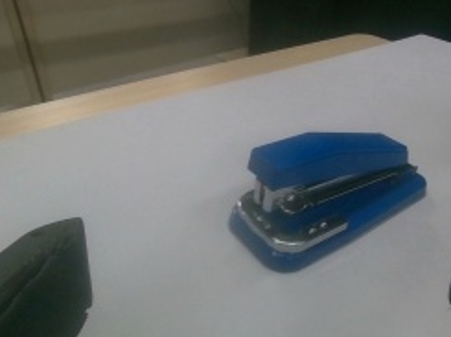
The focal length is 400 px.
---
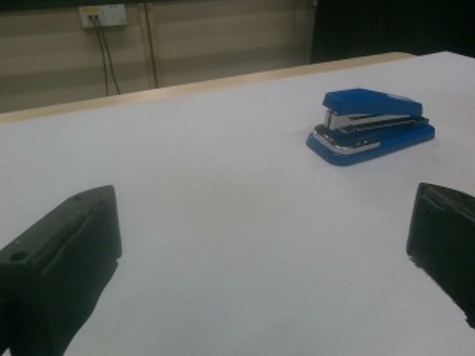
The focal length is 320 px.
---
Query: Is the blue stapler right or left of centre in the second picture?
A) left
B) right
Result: B
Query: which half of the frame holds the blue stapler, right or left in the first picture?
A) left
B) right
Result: B
